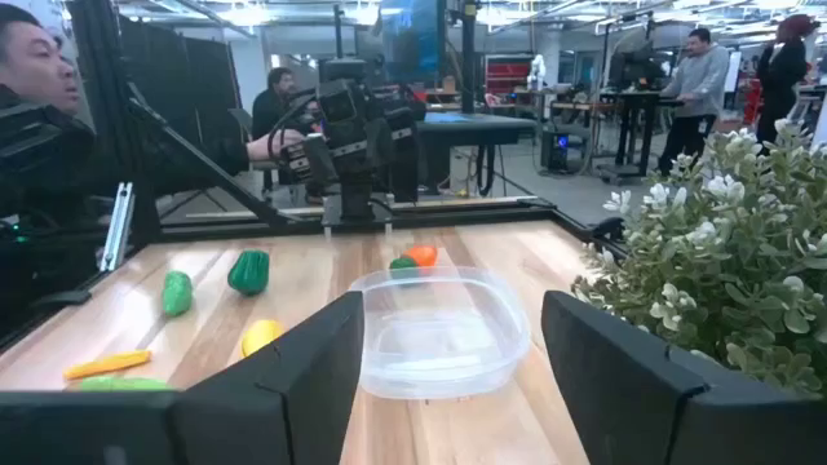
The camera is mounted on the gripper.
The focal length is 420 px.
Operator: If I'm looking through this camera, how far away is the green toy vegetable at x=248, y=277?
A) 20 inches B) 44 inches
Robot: A
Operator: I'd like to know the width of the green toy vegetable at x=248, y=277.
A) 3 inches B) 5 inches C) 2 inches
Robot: C
